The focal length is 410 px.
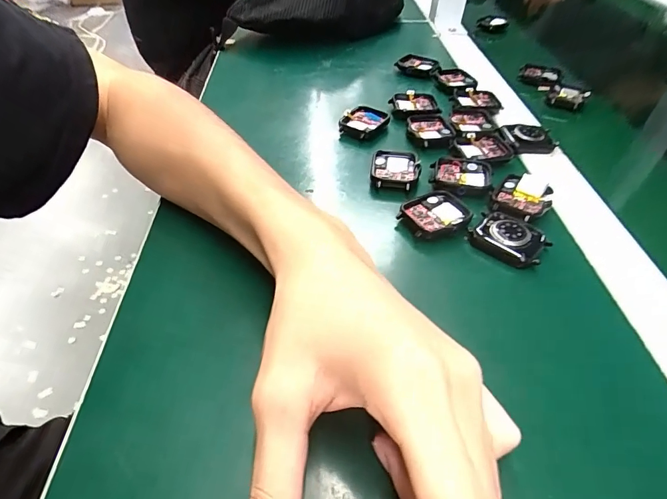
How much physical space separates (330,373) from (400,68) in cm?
42.7

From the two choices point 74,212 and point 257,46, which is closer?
point 257,46

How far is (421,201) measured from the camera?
0.985ft

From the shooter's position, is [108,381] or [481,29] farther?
[481,29]

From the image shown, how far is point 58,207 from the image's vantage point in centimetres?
142.8

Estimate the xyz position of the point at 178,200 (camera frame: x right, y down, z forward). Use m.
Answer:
(-0.109, -0.034, 0.284)

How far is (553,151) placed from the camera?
36.3cm

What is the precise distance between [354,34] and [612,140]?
1.798ft

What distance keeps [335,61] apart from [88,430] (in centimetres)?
46.6

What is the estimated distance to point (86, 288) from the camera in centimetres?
121.8

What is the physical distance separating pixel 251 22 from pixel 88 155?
4.239ft

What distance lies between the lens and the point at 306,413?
15.5 centimetres

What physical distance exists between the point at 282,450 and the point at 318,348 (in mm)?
39

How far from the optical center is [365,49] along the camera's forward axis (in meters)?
0.53

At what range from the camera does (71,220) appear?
142.4cm

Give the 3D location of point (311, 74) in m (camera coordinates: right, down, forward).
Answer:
(-0.026, -0.206, 0.485)

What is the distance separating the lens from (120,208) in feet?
4.86

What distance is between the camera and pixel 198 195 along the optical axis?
0.849ft

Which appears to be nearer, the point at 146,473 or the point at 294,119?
the point at 146,473

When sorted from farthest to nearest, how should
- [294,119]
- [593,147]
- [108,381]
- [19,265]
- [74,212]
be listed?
[74,212] → [19,265] → [593,147] → [294,119] → [108,381]

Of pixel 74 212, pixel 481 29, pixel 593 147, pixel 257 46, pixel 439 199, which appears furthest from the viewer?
pixel 74 212

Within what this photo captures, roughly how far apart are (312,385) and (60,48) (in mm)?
286

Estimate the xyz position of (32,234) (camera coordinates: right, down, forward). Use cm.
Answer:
(-102.7, -5.2, 135.9)
